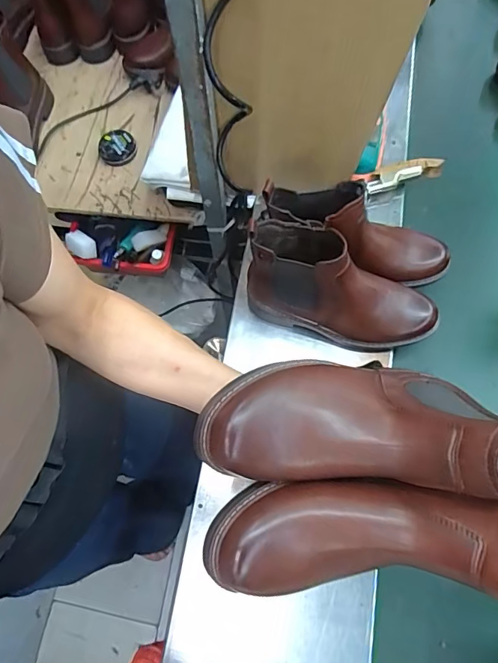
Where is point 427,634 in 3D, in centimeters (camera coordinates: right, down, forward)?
(20.9, 35.6, 54.0)

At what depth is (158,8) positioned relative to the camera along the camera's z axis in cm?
93.1

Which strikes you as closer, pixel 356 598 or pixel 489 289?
pixel 356 598

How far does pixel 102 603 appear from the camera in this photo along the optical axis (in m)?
1.246

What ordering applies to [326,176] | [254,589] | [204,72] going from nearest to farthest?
[254,589] → [204,72] → [326,176]

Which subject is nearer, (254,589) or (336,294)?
(254,589)

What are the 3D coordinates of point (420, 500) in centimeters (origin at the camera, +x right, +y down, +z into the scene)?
(13.2, 13.2, 35.8)

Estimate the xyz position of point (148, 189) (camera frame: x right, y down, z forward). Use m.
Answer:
(-0.188, -0.265, 0.836)

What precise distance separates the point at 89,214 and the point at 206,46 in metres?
0.466

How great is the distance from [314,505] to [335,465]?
0.036 metres

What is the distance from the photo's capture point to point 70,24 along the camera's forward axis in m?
0.912

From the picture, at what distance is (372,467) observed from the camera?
0.370 meters

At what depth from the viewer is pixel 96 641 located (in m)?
1.181

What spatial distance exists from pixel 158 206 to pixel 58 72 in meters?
0.482

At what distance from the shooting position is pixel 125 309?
41.9 centimetres

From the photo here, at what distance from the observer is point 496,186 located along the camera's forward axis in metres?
0.801

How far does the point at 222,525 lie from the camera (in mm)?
354

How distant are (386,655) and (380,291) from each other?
43.9 centimetres

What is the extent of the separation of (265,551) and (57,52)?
1.080 metres

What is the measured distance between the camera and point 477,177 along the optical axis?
0.815m

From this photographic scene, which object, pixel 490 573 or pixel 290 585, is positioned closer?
pixel 490 573

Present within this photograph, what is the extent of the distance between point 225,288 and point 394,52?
0.584m

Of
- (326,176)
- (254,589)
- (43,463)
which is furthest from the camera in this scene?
(326,176)
